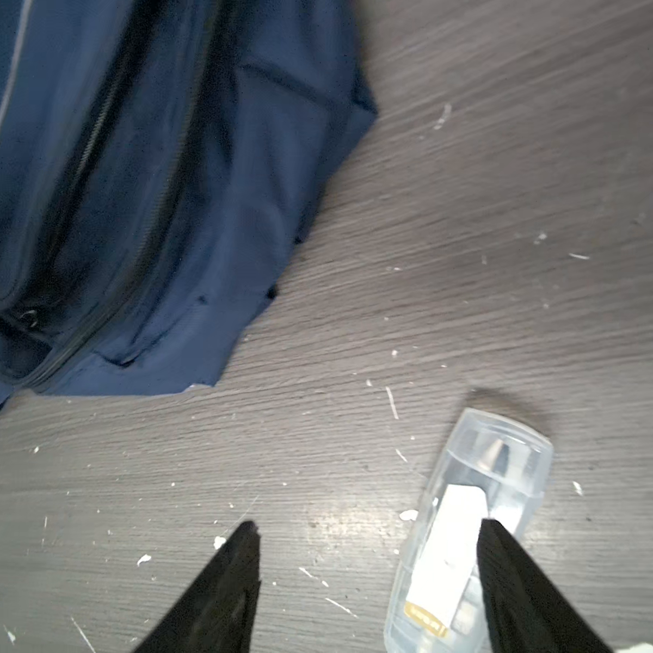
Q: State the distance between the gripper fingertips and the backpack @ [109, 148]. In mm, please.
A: 183mm
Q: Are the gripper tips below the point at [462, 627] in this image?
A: no
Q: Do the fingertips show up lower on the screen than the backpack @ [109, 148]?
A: yes
